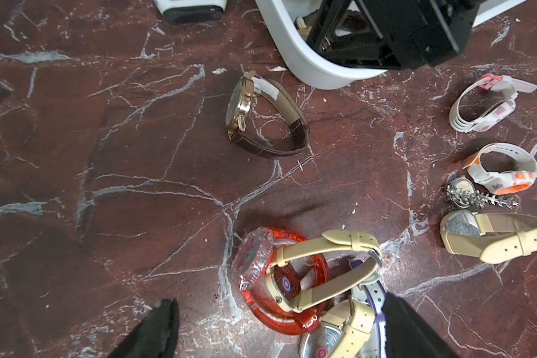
Laying a cloth over one half of the frame, left or right, which half leaves the beige watch at (494, 238) uncovered?
[A] left [B] right
A
Would tapping the beige watch at (494, 238) from the right move it closer to the middle of the image?
[A] no [B] yes
B
